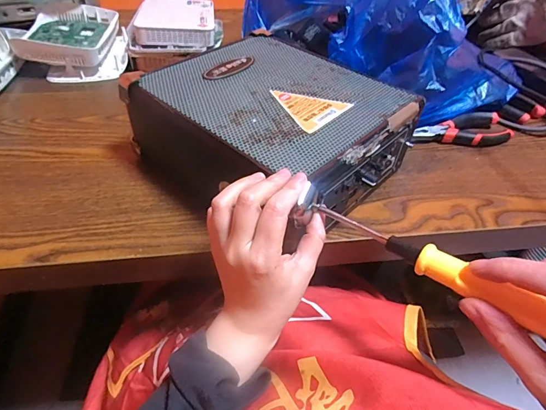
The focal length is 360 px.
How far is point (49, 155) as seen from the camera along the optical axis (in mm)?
422

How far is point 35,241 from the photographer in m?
0.335

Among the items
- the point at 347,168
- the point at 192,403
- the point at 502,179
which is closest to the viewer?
the point at 192,403

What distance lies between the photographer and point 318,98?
36.2 centimetres

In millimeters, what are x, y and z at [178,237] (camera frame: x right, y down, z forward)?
(-91, 31, 351)

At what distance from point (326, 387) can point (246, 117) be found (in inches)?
8.94

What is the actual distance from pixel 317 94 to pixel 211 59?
128mm

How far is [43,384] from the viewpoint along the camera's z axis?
938 mm

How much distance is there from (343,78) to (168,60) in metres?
0.312

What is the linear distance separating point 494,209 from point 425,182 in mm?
74

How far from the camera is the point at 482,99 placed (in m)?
0.490

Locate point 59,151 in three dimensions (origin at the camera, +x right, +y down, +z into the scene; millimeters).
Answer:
(-254, -64, 429)

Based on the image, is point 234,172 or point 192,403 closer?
point 192,403

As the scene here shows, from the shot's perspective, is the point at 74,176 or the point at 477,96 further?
the point at 477,96

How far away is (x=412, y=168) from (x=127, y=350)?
16.13 inches

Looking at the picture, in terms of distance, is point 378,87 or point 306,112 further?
point 378,87

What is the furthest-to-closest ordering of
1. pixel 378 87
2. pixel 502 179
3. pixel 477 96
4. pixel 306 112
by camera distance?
pixel 477 96 > pixel 502 179 > pixel 378 87 > pixel 306 112

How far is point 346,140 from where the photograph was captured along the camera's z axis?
1.021ft

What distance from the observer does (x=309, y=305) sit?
346 millimetres

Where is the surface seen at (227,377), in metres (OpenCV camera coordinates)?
(-0.030, 0.115, 0.243)

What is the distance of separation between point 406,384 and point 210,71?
33.5cm

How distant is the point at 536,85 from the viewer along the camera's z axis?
52.7 centimetres

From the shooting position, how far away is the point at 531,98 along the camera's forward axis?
0.530 m
